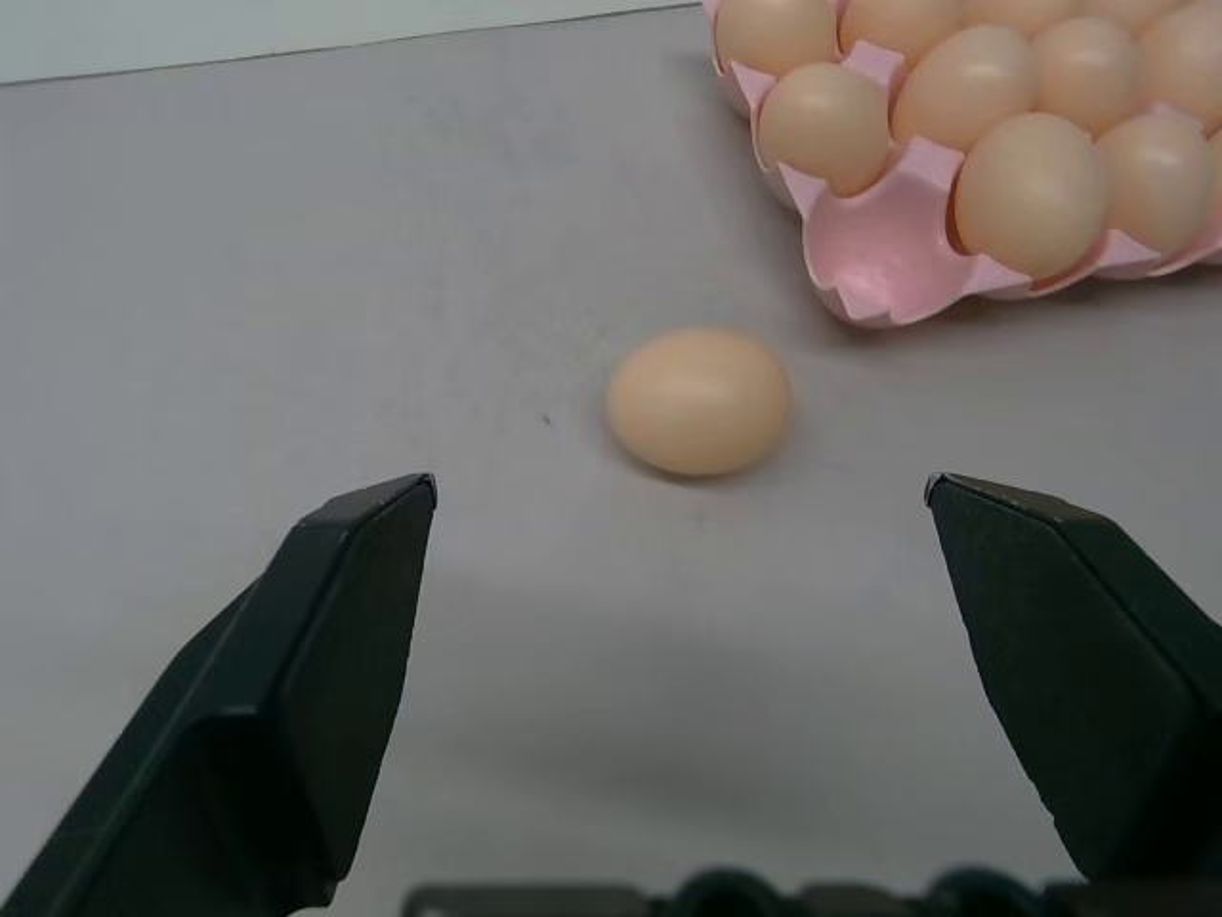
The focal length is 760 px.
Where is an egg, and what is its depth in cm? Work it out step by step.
Position in the image: (697, 400)
Edges: (606, 402), (789, 402)
Size in the image = 789 - 606 = 183 px
Physical size ≈ 4.7 cm
Distance = focal length × physical size / size in the image = 760 × 4.7 / 183 = 19.5 cm
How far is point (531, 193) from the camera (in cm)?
24.7
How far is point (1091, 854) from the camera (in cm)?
7.0
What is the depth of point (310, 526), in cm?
7.6
